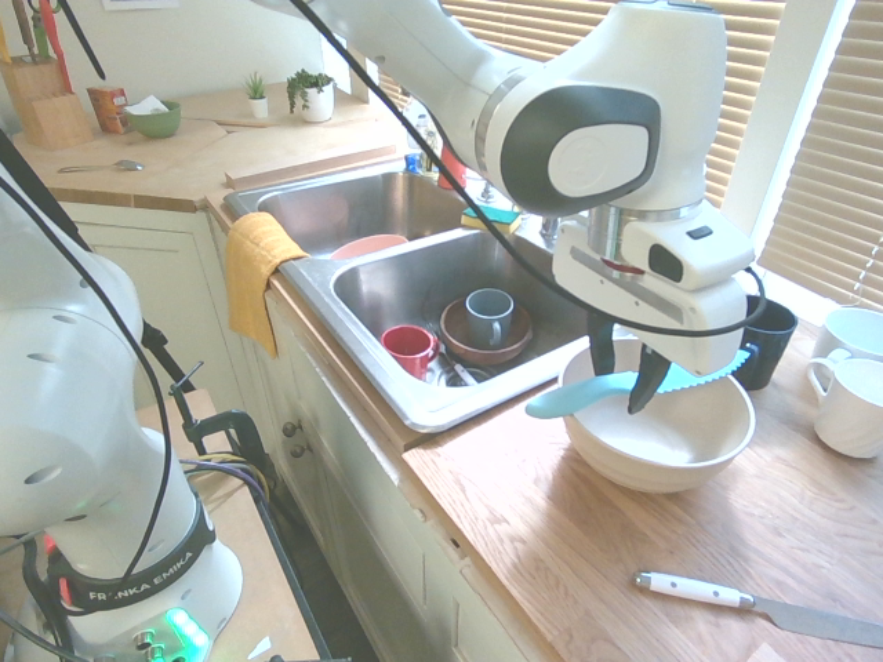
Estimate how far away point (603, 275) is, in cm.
48.9
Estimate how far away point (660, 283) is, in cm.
41.1
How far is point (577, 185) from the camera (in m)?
0.352
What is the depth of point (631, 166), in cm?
35.3
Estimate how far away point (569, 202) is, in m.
0.357
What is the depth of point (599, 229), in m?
0.431
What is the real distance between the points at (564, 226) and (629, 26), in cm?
20.1
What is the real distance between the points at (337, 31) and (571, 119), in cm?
17.1
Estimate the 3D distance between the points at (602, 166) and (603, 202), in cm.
3.0
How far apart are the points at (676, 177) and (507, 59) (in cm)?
15.0
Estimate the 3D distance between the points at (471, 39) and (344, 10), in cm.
10.8
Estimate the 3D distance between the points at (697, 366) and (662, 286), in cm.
6.7
